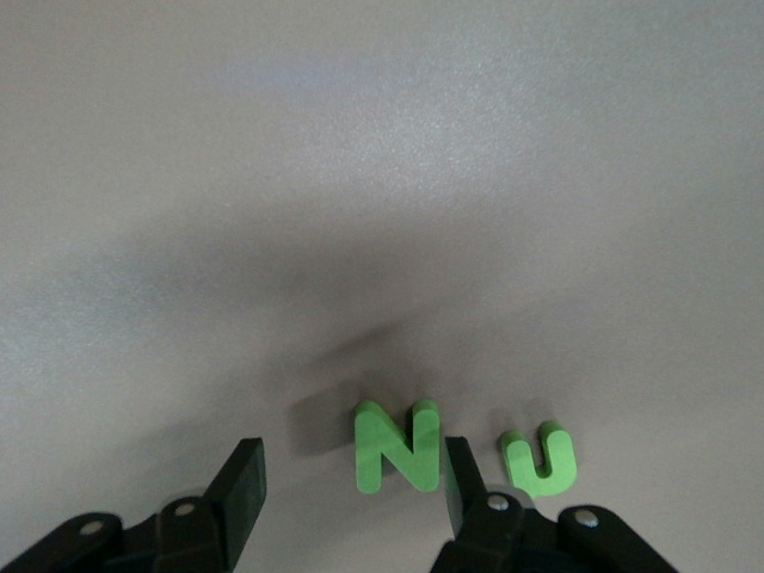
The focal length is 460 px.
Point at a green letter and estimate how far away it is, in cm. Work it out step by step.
Pixel: (550, 478)
Edges: (508, 468), (573, 452)
Apparent size = sqrt((573 - 508)**2 + (468 - 452)**2) = 67 px
True size ~ 2.3 cm
Depth = focal length * true size / apparent size = 460 * 2.3 / 67 = 15.8 cm
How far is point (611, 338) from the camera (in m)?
0.161
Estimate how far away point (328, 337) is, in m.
0.160
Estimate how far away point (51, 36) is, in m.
0.142
